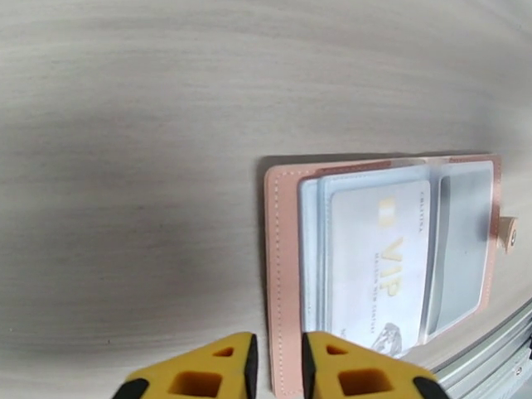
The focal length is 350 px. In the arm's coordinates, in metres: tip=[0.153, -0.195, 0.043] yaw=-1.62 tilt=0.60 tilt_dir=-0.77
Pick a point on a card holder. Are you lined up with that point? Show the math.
Card holder: at (284, 269)
Spot straight below the gripper: (232, 305)
Offset right in the picture ≈ 0.019 m
Offset up in the picture ≈ 0.013 m
Picture right, in the arm's axes = (cos(yaw), sin(yaw)) = (cos(-1.62), sin(-1.62)) = (-0.049, -0.999)
Picture up, in the arm's axes = (-sin(yaw), cos(yaw)) = (0.999, -0.049)
Move = offset right * picture right + offset up * picture up = 0.019 * (-0.049, -0.999) + 0.013 * (0.999, -0.049) = (0.012, -0.020) m
New position = tip + move = (0.153, -0.195) + (0.012, -0.020) = (0.165, -0.215) m
Distance to move = sqrt(0.012^2 + (-0.020)^2) = 0.023 m
Lined up (within 0.02 m)? 0.023 >= 0.02, so no
